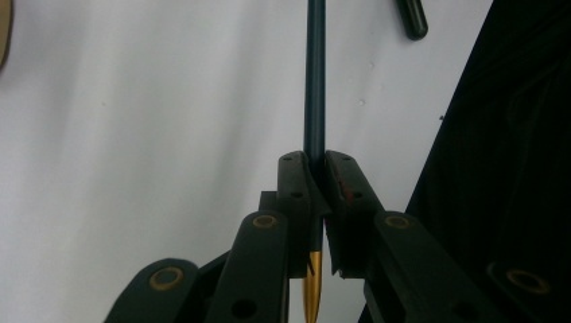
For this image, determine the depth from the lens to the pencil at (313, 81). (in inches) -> 3.5 inches
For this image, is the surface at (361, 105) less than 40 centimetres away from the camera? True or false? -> true
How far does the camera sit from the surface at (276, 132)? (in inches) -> 7.0 inches
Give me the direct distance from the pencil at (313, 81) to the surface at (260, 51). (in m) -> 0.091 metres
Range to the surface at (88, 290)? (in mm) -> 186 millimetres
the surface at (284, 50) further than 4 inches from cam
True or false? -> true
